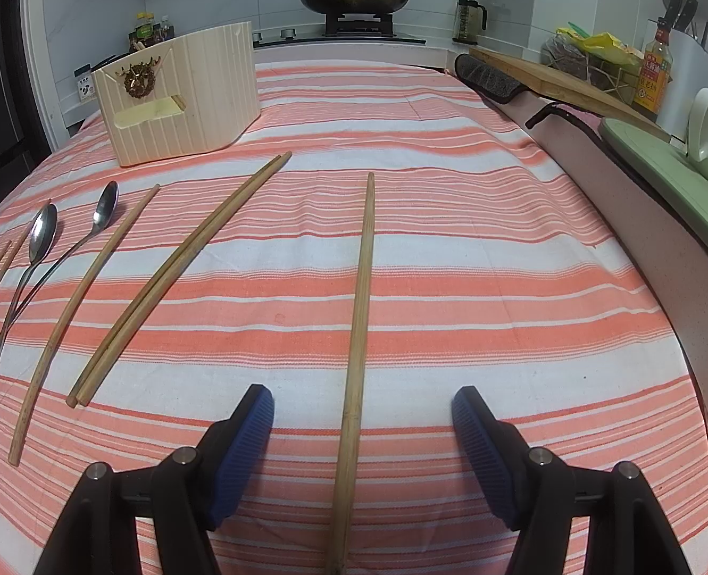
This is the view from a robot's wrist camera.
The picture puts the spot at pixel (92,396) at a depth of 11.3 cm.
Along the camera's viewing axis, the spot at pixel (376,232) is 18.7 cm out.
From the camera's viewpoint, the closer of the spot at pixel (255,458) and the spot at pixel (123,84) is the spot at pixel (255,458).
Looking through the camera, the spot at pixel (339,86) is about 43.1 cm away.
